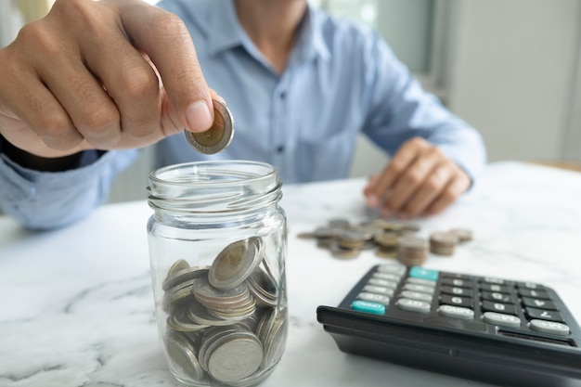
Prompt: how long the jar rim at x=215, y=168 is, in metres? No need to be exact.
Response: 0.06 m

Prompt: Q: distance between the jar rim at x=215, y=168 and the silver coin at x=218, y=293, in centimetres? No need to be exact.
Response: 7 cm

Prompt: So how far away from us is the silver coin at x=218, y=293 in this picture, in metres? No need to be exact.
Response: 0.24 m

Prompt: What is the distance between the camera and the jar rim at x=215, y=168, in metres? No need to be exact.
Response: 0.29 m

